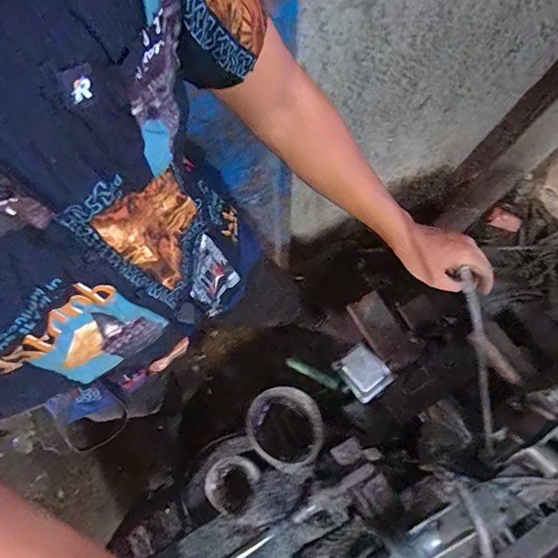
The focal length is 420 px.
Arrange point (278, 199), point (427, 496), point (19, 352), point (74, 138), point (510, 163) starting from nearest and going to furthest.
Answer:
point (74, 138) < point (19, 352) < point (427, 496) < point (278, 199) < point (510, 163)

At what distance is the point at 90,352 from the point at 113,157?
0.649 ft

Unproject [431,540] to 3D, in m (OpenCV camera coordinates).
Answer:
(0.194, 0.332, 0.527)

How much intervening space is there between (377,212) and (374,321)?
2.571 feet

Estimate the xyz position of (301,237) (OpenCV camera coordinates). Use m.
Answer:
(0.074, -0.138, 1.379)

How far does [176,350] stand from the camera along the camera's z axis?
55.7cm

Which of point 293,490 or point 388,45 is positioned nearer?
point 293,490

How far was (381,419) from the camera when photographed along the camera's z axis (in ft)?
2.360

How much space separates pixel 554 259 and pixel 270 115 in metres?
1.412

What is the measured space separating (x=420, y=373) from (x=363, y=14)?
0.857 meters

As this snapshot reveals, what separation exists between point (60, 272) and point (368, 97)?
0.841 m

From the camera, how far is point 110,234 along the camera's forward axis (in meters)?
0.283

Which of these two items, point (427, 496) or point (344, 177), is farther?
point (427, 496)

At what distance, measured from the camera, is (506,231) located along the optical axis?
61.82 inches

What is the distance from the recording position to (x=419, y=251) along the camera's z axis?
0.524 metres

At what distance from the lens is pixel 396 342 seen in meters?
1.202

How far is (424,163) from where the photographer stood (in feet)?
4.451

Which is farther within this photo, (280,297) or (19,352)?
(280,297)

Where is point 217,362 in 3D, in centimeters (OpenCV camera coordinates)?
(-20.5, 28.0, 139.1)

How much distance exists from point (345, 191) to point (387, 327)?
808 millimetres

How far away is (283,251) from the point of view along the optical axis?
136.2 cm

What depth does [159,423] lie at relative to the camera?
4.102 feet

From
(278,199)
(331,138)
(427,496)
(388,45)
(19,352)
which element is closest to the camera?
(19,352)
